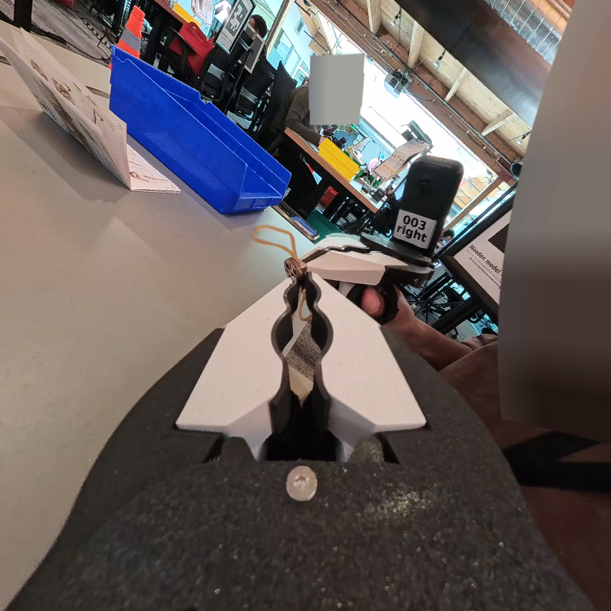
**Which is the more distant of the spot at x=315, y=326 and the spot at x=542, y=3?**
the spot at x=542, y=3

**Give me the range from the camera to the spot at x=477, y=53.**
approx. 3.02 m

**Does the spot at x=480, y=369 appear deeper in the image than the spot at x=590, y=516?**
yes

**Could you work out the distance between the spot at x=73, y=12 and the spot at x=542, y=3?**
approx. 5.12 m

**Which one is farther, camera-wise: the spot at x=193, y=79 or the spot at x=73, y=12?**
the spot at x=73, y=12

